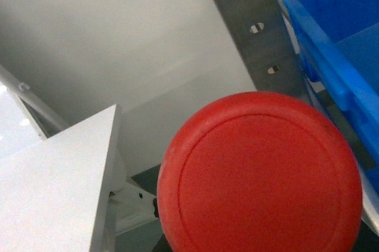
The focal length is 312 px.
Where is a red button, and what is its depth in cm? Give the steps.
Position in the image: (260, 186)
Endpoints: (157, 187), (362, 187)
Span in the image = 362 - 157 = 205 px
Physical span ≈ 4.2 cm
Distance = focal length * physical span / span in the image = 312 * 4.2 / 205 = 6.4 cm
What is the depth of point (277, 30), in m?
0.28
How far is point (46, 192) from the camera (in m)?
0.67
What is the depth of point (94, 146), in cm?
72.0
